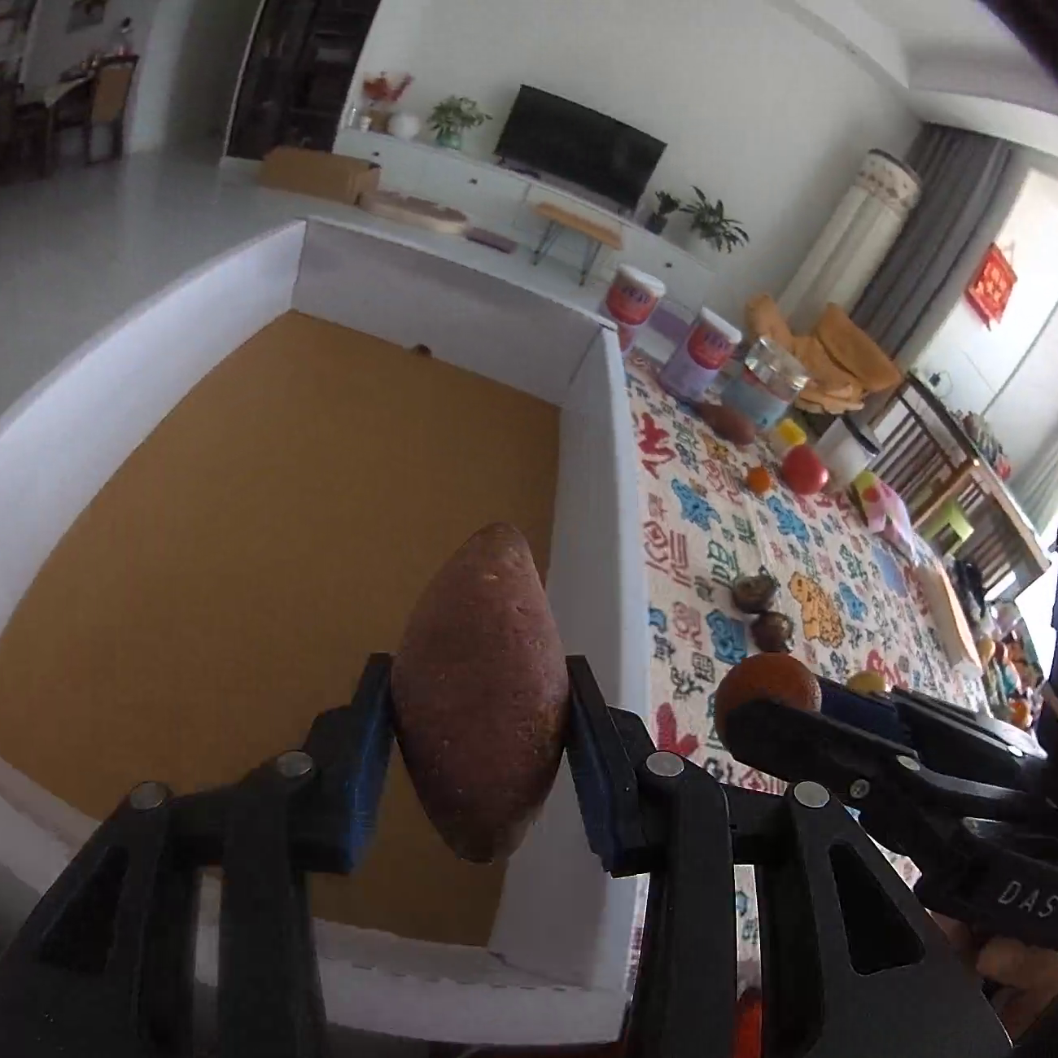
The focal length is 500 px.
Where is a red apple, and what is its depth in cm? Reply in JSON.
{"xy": [804, 472], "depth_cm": 54.9}
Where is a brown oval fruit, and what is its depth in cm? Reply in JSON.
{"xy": [478, 677], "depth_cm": 9.3}
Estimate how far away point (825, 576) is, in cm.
47.7
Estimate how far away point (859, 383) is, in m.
1.824
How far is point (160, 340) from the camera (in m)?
0.249
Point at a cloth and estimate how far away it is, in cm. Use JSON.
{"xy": [854, 601], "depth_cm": 47.4}
